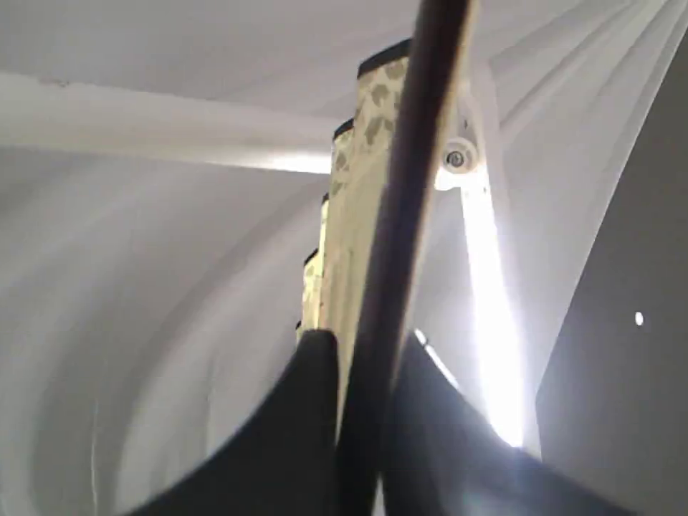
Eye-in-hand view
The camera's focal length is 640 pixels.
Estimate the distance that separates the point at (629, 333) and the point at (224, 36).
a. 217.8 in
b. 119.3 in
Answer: b.
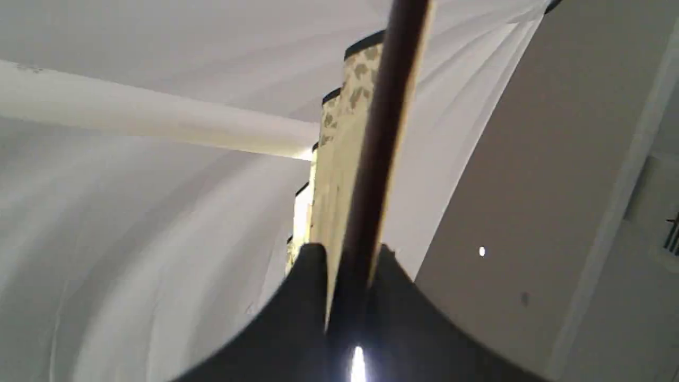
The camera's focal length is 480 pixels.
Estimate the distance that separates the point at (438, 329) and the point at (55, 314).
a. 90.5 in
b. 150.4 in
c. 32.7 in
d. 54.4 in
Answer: d.
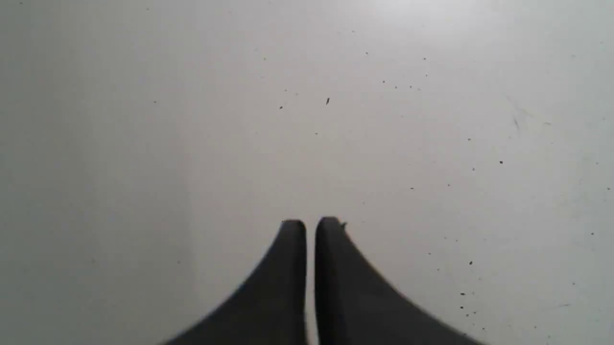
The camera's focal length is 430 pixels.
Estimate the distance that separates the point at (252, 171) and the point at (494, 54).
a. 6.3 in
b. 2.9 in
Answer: a.
